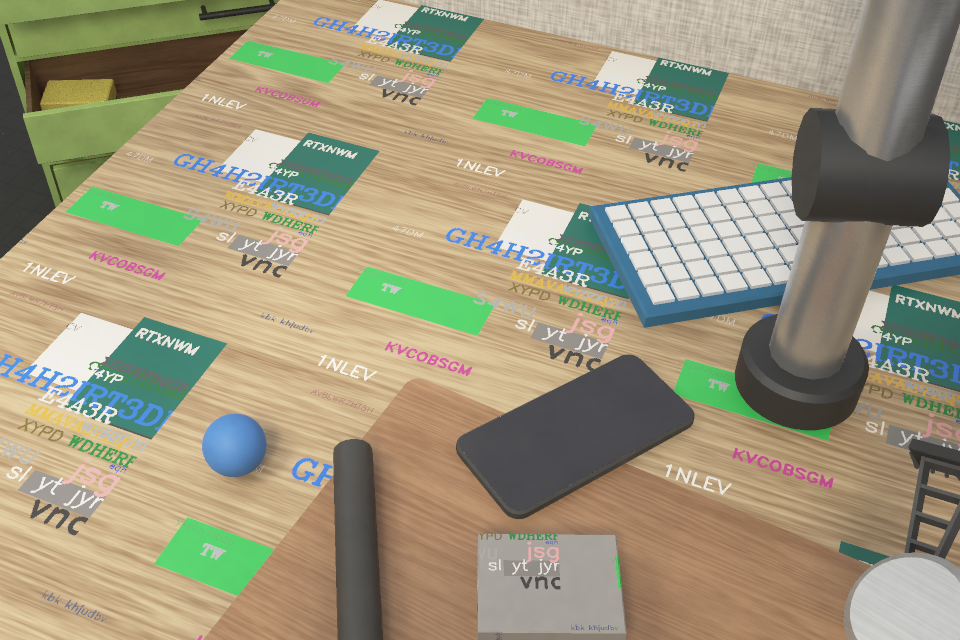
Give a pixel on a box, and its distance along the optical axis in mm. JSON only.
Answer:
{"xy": [549, 587], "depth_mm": 615}

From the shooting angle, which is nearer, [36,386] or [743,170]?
[36,386]

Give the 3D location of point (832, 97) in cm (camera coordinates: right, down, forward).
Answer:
(32.6, -20.6, 102.1)

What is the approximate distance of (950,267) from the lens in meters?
0.838

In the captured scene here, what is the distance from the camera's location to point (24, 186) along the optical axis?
204.5cm

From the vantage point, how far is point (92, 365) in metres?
0.766

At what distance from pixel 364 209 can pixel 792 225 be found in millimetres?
339

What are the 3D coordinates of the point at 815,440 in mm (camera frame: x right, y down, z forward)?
(222, 80, 730)

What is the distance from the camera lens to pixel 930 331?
2.641 feet

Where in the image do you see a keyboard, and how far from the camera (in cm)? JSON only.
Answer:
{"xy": [742, 249], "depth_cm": 84.0}

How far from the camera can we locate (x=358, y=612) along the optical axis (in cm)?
60.5

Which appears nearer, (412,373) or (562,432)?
(562,432)

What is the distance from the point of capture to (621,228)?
85.5 centimetres

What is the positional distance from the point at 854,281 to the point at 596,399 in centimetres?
18.3

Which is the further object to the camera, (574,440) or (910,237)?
(910,237)

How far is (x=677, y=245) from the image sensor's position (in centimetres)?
84.5

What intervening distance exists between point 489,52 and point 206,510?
566 mm

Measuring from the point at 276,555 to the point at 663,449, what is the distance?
0.256 m

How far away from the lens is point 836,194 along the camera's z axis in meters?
0.607
